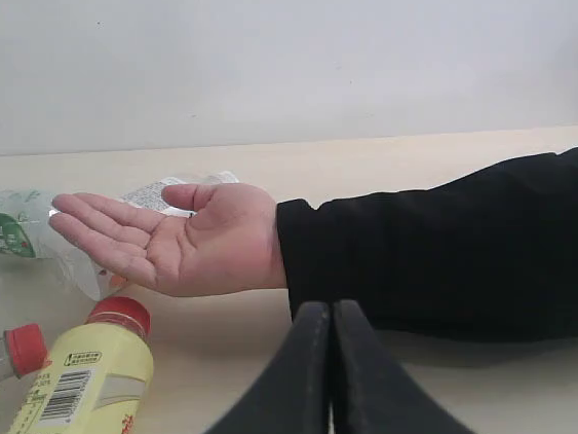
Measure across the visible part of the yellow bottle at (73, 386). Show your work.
True size ≈ 5.8 cm
Edge pixels: (42, 369), (133, 418)
Apparent size = √((133 - 42)² + (418 - 369)²) = 103 px
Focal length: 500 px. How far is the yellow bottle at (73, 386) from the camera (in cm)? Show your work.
Depth = focal length · true size / apparent size = 500 · 5.8 / 103 = 28.2 cm
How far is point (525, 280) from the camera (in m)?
0.29
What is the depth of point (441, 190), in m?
0.32
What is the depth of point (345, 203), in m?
0.32
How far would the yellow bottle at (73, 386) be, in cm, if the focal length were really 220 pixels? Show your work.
Depth = focal length · true size / apparent size = 220 · 5.8 / 103 = 12.4 cm
